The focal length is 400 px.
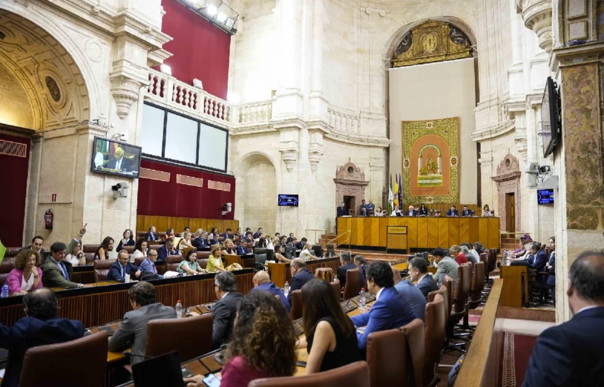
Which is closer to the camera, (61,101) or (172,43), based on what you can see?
(61,101)

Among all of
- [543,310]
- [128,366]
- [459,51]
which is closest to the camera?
[128,366]

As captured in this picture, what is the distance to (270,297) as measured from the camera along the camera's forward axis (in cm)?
177

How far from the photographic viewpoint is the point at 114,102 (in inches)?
344

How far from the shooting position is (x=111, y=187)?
8.59 metres

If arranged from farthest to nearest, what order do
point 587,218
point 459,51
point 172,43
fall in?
point 459,51, point 172,43, point 587,218

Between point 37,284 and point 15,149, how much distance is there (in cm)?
622

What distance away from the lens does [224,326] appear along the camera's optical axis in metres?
2.98

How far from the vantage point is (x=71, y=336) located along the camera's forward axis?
2.34 m

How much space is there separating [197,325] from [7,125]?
8.87 meters

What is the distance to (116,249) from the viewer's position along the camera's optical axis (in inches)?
320

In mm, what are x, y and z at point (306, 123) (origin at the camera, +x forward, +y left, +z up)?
(14375, -148, 2533)

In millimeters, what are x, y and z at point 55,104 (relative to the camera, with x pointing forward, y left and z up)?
(8898, 5543, 2006)

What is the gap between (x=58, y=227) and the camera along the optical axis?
838cm

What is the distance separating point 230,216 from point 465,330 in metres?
10.9

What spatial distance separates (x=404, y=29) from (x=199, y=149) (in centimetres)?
1058

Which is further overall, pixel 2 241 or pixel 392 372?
pixel 2 241

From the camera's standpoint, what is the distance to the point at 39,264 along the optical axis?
15.5 feet

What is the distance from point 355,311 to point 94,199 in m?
6.62

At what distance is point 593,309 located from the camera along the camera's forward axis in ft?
4.43

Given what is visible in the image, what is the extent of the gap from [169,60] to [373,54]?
8.85 m

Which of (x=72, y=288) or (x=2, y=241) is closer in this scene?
(x=72, y=288)

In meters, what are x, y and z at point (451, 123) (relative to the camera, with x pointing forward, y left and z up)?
(16.48, -6.21, 2.90)
